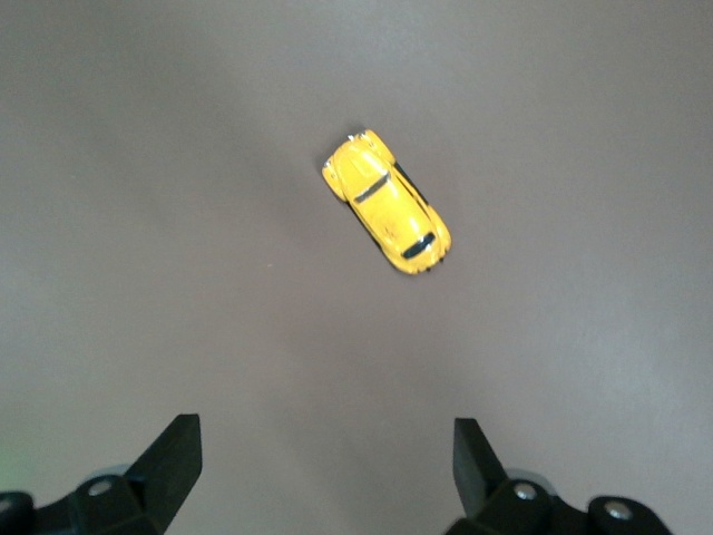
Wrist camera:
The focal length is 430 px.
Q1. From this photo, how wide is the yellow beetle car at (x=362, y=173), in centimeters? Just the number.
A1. 4.3

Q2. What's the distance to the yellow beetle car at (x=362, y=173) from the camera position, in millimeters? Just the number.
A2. 286

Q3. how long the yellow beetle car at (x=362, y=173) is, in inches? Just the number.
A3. 4.1

